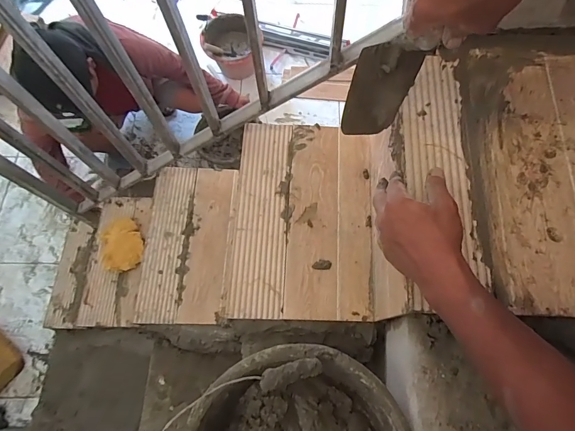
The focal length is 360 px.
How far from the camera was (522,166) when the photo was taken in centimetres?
45.0

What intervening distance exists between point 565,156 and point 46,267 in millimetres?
1845

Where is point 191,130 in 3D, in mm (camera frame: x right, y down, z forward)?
(-464, -418, 1807)

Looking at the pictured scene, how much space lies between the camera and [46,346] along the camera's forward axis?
1519 millimetres

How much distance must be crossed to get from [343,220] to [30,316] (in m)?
1.50

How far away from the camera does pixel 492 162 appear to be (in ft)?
1.48

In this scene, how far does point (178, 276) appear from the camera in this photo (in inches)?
35.29

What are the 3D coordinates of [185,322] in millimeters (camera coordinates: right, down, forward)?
(-233, 250, 860)

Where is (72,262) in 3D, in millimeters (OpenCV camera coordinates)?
(-781, 174, 1393)

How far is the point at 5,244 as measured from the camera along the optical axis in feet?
5.47

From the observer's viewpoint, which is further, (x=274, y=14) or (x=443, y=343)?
(x=274, y=14)

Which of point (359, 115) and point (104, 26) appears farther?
point (104, 26)

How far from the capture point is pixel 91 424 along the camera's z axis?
1031mm

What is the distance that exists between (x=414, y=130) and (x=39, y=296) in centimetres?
169.7

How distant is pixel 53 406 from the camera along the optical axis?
4.255 feet

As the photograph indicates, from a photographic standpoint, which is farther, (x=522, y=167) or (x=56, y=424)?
(x=56, y=424)

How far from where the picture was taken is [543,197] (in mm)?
434

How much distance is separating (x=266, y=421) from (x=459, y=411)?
243 millimetres

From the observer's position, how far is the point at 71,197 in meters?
1.30

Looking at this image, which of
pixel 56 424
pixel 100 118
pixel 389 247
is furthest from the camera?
pixel 56 424

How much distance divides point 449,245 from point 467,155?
178 millimetres

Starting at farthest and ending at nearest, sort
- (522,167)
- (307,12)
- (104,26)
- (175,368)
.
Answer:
(307,12) > (175,368) > (104,26) > (522,167)

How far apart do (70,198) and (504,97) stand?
1317 mm
